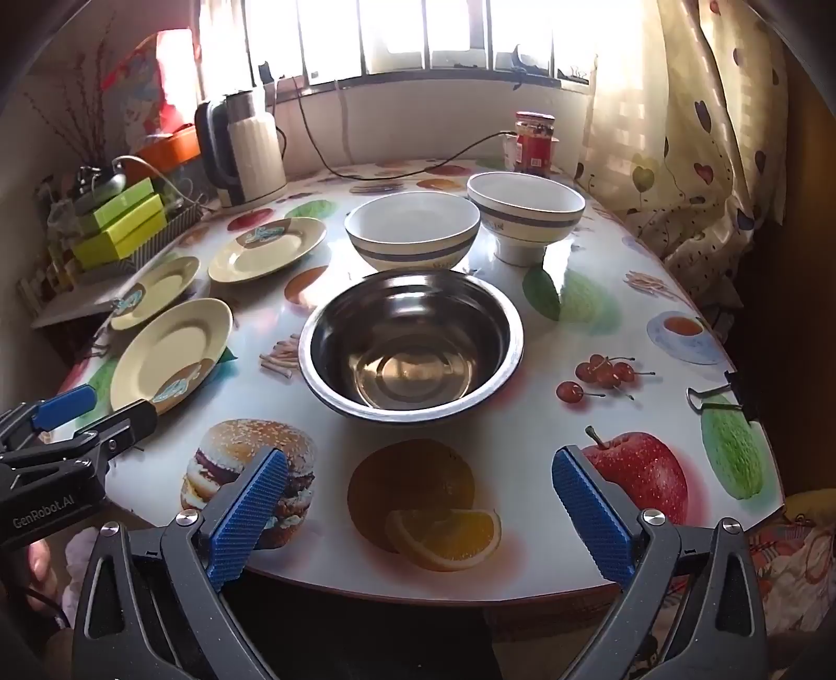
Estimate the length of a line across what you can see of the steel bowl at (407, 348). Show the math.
Actual size ≈ 12.5 cm
Opposite edges: (299, 347), (522, 347)
Size in pixels = 522 − 299 = 223 px
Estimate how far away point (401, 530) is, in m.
0.14
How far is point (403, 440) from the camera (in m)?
0.17
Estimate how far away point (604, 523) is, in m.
0.07
